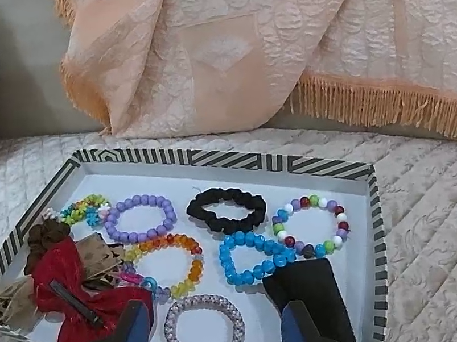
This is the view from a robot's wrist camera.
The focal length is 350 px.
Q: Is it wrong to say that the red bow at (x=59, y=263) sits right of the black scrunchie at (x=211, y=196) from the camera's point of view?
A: Yes
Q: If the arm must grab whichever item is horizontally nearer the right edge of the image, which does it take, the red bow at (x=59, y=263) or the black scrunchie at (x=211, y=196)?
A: The black scrunchie
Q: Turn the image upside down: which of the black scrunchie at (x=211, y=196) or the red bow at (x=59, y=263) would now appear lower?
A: The black scrunchie
